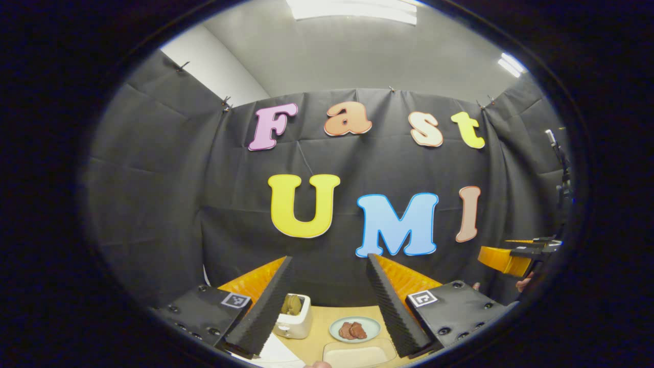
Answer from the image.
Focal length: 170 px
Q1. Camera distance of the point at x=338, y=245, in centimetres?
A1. About 68.9 centimetres

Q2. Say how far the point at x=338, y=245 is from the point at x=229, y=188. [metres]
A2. About 0.682 metres

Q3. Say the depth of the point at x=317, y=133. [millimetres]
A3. About 835 millimetres

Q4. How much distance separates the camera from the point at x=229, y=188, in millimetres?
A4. About 812 millimetres

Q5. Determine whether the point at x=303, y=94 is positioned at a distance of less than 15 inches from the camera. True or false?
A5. False

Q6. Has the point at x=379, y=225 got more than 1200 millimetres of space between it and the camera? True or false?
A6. False

